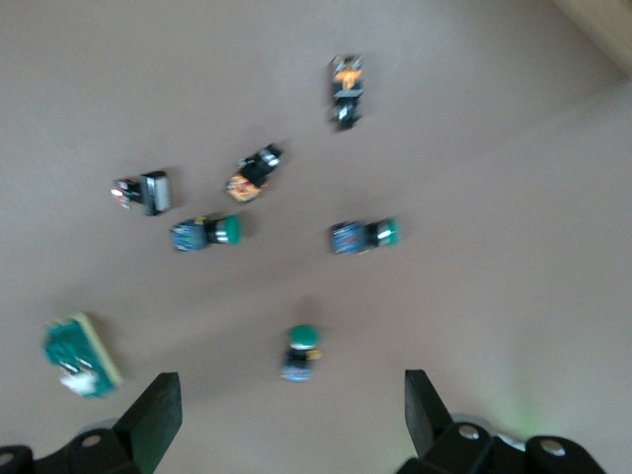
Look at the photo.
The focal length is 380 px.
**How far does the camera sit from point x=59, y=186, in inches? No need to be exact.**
It's about 19 in away.

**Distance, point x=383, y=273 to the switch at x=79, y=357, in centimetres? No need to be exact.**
It comes to 42 cm.

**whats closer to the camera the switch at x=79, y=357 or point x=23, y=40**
Point x=23, y=40 is closest.

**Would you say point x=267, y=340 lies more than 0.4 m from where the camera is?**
Yes.

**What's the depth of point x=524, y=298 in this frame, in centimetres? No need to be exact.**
The camera is 54 cm from point x=524, y=298.

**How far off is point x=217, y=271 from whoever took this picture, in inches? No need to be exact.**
About 20 in.

